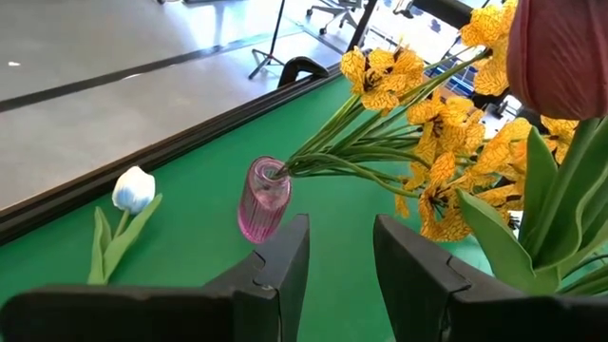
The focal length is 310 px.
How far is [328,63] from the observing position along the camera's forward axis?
2.456 meters

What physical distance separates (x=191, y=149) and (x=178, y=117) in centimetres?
136.0

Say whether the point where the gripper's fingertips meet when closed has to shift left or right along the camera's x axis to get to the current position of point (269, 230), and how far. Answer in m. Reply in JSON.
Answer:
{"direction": "left", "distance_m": 0.049}

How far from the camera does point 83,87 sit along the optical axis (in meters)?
1.540

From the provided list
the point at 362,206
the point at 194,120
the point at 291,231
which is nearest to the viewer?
the point at 291,231

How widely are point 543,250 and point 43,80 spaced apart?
2012 mm

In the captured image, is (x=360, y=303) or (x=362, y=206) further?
(x=362, y=206)

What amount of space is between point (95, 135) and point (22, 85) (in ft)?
1.489

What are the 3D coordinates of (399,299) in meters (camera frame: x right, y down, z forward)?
(0.024, 0.032, 0.079)

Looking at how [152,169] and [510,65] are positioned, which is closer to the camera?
[510,65]

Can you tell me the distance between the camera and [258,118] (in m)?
0.469

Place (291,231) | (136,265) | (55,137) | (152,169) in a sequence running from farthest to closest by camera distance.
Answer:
(55,137), (152,169), (136,265), (291,231)

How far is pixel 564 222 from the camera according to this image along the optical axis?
0.124 metres

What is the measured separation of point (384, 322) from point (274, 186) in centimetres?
18.2

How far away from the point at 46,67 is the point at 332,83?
5.616ft

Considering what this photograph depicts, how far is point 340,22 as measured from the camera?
292.3 centimetres

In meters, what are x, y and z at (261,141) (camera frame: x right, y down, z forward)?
(-0.064, -0.047, 0.437)

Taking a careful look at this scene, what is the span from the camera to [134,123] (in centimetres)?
149.5

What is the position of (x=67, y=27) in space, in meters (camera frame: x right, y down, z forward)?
(-1.414, -0.870, 1.800)

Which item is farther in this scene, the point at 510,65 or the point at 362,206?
the point at 362,206

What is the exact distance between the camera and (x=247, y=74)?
2.059 m

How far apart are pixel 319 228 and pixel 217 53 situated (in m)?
2.052

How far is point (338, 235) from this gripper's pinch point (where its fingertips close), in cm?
27.1

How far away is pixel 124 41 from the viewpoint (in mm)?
1879

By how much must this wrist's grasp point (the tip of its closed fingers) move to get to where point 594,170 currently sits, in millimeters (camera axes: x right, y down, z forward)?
(100, -20, 7)

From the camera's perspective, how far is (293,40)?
253.7cm

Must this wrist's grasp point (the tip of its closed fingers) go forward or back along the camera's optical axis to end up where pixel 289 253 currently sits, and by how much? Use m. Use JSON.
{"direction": "back", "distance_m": 0.034}
